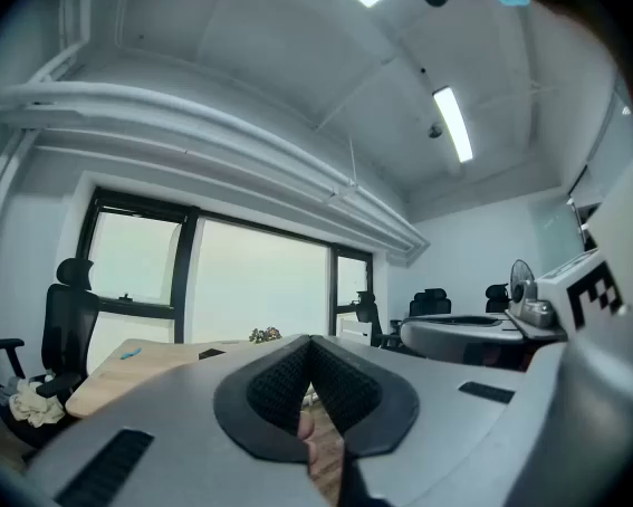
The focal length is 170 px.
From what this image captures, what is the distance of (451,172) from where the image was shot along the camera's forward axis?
2553 mm

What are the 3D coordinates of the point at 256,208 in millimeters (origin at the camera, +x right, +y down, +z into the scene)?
(-499, -380, 1324)

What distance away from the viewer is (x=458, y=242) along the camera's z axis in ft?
8.137

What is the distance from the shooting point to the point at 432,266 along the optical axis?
2.786 meters

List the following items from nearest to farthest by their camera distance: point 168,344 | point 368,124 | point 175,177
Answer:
point 168,344, point 175,177, point 368,124

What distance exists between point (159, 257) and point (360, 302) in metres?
2.003

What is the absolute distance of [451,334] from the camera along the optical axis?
0.103 m

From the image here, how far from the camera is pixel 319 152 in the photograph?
5.943 ft

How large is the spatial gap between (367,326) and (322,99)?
2.474m

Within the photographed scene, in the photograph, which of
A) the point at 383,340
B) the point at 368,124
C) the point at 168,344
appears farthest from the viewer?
the point at 368,124

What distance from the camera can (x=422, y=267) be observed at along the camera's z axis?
292.2 centimetres

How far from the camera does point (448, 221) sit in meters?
2.656

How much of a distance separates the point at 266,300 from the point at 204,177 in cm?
123.5

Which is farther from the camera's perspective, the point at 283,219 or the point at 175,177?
the point at 283,219

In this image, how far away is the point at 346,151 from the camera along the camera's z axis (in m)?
2.196

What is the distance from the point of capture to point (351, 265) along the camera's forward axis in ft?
8.035

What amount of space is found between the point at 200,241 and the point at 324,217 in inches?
49.52

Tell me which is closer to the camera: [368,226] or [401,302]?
[368,226]

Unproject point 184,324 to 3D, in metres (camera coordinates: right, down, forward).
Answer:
(-1.073, 0.585, 1.089)

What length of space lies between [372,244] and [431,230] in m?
1.516

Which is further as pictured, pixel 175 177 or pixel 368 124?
pixel 368 124

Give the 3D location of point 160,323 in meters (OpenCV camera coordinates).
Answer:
(-1.205, 0.545, 0.944)

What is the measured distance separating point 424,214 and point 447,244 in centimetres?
73.4
